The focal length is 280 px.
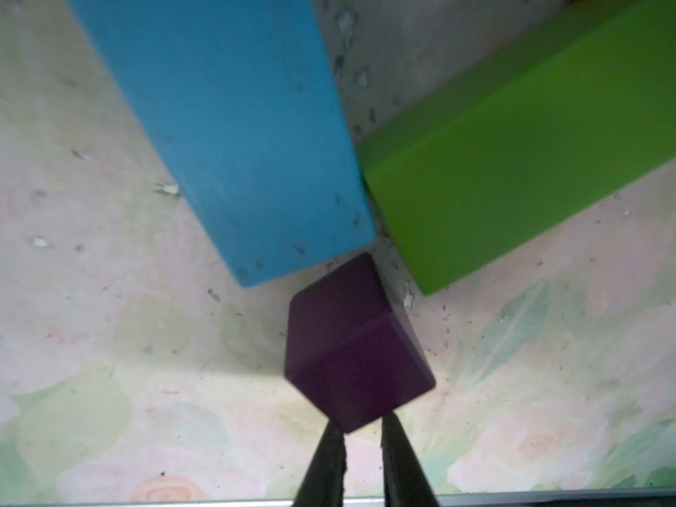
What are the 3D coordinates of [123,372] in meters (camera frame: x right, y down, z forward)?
(-0.068, 0.036, 0.095)

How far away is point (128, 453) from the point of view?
0.113 metres

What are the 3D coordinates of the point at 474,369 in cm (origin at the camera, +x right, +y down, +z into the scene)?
(5.8, 4.6, 11.7)

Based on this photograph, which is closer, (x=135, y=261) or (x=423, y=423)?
(x=135, y=261)

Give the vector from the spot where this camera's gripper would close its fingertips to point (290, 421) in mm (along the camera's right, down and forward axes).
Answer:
(-25, 12, 22)

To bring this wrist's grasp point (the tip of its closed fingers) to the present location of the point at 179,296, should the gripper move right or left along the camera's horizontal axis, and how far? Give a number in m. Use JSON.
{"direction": "left", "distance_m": 0.052}

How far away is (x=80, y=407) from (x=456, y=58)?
0.149 meters

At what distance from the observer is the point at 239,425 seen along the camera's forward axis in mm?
113

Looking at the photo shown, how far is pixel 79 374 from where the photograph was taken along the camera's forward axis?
0.306 feet

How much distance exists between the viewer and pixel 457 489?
0.534 feet

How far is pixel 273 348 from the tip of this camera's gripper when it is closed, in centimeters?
3.6

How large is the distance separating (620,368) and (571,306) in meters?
0.061

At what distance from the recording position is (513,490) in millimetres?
175

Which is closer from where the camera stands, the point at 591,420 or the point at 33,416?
the point at 33,416

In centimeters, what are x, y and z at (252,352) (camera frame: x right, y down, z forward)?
(-2.8, 3.1, 9.8)

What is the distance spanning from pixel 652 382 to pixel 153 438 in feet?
0.783

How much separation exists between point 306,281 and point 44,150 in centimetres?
6.5

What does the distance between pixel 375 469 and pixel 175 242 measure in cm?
13.7

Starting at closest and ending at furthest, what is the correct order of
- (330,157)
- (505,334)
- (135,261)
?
1. (330,157)
2. (135,261)
3. (505,334)

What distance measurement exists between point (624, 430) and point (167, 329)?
0.248m

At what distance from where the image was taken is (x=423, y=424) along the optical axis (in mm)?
129

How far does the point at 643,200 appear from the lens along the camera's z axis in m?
0.089

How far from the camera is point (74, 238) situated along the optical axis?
75mm

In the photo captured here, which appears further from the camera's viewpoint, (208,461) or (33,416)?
(208,461)

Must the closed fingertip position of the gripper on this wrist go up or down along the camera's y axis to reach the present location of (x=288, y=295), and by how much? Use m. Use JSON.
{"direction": "up", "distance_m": 0.040}

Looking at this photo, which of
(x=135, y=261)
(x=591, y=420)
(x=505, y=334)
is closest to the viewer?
(x=135, y=261)

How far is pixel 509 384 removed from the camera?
0.124m
